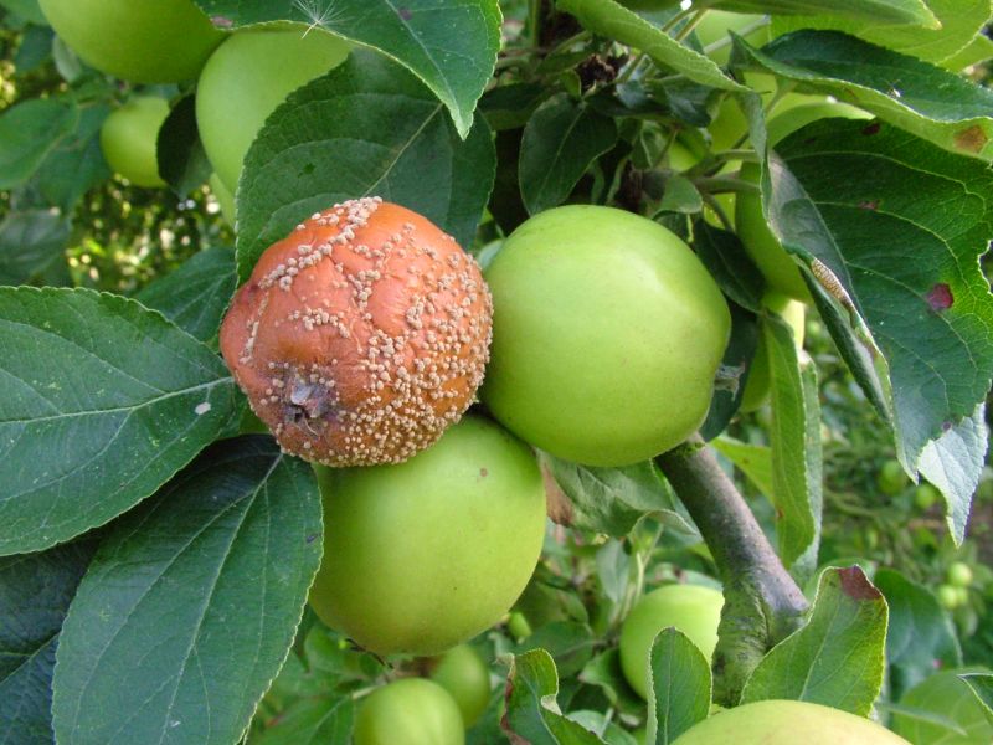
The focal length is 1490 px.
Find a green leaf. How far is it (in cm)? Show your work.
Pixel: (361, 157)
Opposite edges: (242, 174), (490, 137)
Size in the image = sqrt((490 - 242)^2 + (174 - 137)^2) = 251 px
Physical size: about 6.7 cm
Depth = focal length * physical size / size in the image = 1490 * 6.7 / 251 = 39.8 cm
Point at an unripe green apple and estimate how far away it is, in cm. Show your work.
Pixel: (601, 337)
Opposite edges: (574, 205), (628, 463)
Size in the image = sqrt((628 - 574)^2 + (463 - 205)^2) = 264 px
Physical size: about 6.7 cm
Depth = focal length * physical size / size in the image = 1490 * 6.7 / 264 = 37.8 cm
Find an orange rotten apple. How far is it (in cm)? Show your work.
Pixel: (360, 334)
Opposite edges: (268, 426), (452, 240)
Size in the image = sqrt((452 - 268)^2 + (426 - 240)^2) = 262 px
Physical size: about 6.2 cm
Depth = focal length * physical size / size in the image = 1490 * 6.2 / 262 = 35.3 cm
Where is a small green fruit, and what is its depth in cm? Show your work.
Pixel: (665, 615)
Opposite edges: (621, 662), (716, 590)
Size in the image = sqrt((716 - 621)^2 + (662 - 590)^2) = 119 px
Physical size: about 4.4 cm
Depth = focal length * physical size / size in the image = 1490 * 4.4 / 119 = 55.1 cm
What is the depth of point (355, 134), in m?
0.399
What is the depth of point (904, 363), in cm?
36.4
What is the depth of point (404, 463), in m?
0.374
